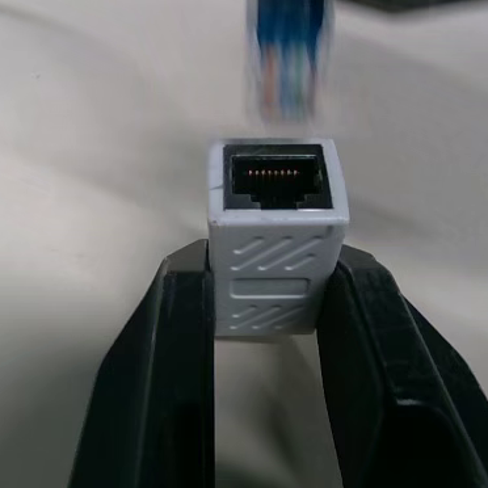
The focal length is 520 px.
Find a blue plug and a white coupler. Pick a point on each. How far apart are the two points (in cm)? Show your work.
Blue plug: pixel (287, 38), depth: about 7.4 cm
White coupler: pixel (274, 230), depth: about 7.8 cm
Gap across the image: about 2.8 cm
Depth gap = 7.8 - 7.4 = 0.4 cm
Straight-line distance = sqrt(gap across the image^2 + depth gap^2) = sqrt(2.8^2 + 0.4^2) = 2.8 cm
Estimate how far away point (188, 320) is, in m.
0.07
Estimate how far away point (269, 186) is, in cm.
8.6
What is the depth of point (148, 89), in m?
0.16
